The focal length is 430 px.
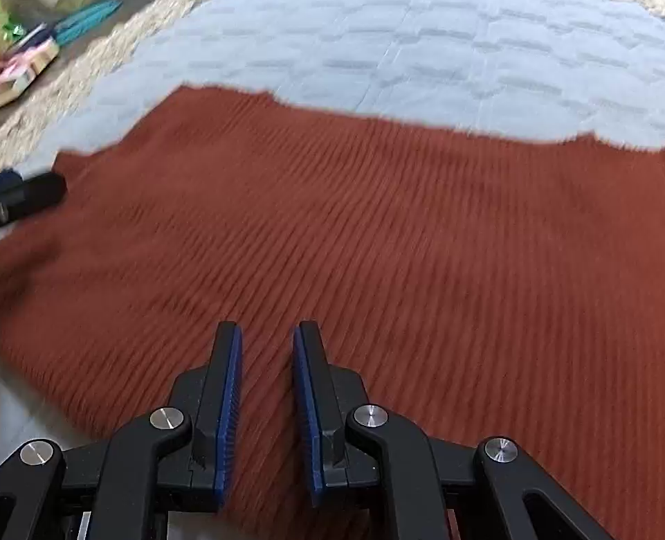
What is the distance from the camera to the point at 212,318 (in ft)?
0.461

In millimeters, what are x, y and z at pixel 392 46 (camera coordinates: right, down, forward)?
(48, -158, 274)

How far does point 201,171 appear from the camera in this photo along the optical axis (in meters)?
0.198

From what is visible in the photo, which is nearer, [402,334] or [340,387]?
[340,387]

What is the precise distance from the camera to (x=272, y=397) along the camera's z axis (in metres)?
0.123

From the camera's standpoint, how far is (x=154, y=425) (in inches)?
2.85

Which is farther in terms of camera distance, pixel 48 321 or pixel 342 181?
pixel 342 181

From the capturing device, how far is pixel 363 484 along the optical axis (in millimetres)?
69

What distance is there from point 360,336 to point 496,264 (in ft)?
0.186

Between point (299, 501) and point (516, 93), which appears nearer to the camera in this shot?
point (299, 501)

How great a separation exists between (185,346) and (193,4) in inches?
18.26

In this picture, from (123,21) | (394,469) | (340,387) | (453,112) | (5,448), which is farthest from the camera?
(123,21)

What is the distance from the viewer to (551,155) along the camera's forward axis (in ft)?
0.594

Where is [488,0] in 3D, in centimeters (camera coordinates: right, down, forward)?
(15.2, -23.3, 31.0)

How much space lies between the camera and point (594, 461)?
0.095 meters

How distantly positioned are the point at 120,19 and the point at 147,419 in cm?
66.7

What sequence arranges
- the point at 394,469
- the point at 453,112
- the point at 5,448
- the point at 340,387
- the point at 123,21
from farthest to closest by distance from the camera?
the point at 123,21
the point at 453,112
the point at 5,448
the point at 340,387
the point at 394,469

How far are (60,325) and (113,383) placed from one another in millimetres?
42

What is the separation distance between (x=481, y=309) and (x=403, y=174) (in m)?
0.074

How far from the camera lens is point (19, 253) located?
0.173 m

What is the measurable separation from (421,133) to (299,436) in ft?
0.498

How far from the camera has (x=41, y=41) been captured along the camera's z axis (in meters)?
0.488

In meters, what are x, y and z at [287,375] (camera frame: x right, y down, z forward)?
(-0.013, 0.032, 0.127)
